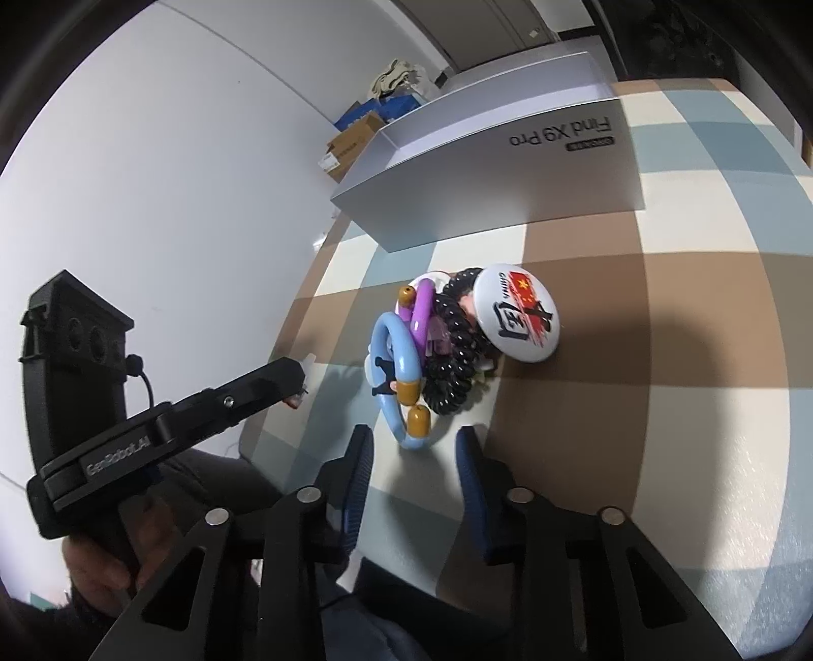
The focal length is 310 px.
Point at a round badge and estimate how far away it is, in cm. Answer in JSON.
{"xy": [514, 308], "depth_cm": 11.4}
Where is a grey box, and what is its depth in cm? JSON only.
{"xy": [529, 143], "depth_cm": 11.1}
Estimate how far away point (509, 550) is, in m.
0.064
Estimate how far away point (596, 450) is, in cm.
9.3
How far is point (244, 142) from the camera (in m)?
0.810
